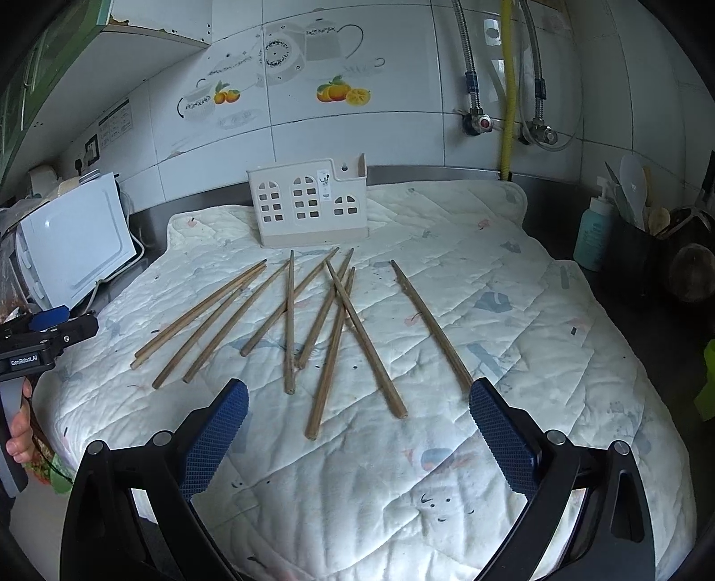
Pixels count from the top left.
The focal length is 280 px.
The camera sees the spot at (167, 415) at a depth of 18.0 centimetres.
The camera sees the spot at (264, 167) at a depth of 38.2 centimetres.
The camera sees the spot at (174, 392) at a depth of 20.3 centimetres.
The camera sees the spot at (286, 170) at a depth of 38.4 centimetres.
